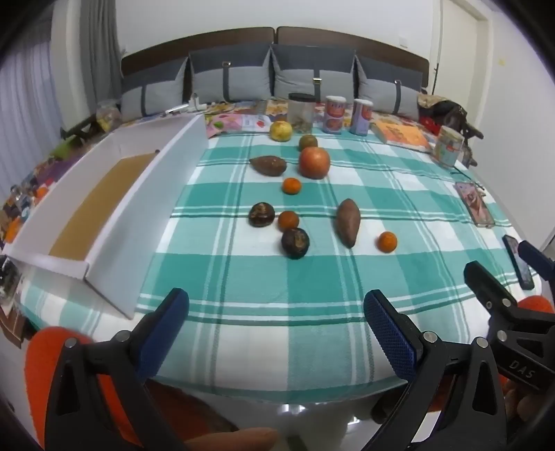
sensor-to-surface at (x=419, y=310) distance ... 23cm
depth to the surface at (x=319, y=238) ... 32cm
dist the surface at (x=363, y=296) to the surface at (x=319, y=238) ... 11cm
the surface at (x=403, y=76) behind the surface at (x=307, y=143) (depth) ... 57cm
